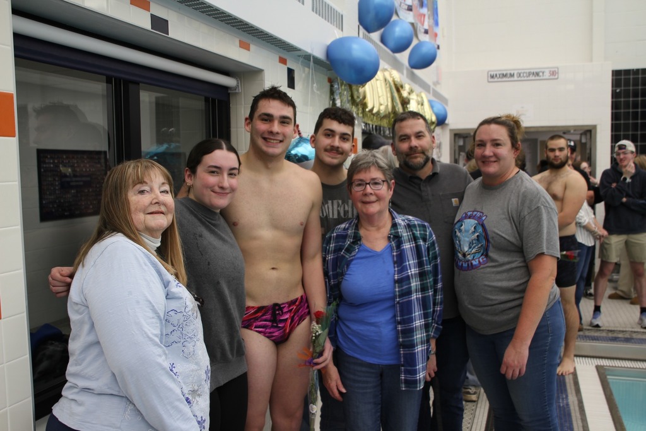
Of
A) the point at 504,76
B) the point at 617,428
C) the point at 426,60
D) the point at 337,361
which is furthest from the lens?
the point at 504,76

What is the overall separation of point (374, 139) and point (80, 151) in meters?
2.40

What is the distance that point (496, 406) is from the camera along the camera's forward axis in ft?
7.20

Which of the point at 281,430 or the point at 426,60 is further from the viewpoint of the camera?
the point at 426,60

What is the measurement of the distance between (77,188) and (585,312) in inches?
199

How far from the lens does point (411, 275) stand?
1907mm

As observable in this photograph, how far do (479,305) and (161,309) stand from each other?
52.5 inches

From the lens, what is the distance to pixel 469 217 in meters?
2.12

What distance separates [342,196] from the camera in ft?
8.23

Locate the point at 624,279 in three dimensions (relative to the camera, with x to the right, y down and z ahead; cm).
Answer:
(348, 74, 584)

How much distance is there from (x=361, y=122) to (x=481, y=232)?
2.93 m

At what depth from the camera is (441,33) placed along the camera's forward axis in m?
9.66

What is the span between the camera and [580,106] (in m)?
9.27

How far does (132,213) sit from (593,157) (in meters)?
9.54

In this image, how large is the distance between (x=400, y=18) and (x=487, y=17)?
491cm

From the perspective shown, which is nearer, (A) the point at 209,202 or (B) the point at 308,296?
(A) the point at 209,202

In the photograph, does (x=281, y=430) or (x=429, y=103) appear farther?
(x=429, y=103)

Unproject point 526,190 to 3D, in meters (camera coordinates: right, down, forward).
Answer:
(0.81, -0.10, 2.00)

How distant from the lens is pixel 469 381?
136 inches

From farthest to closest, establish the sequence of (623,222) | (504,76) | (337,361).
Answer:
(504,76), (623,222), (337,361)

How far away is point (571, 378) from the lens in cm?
368

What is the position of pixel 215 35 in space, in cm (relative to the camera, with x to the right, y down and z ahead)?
(-57, -96, 270)

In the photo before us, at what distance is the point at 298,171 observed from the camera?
2219 mm
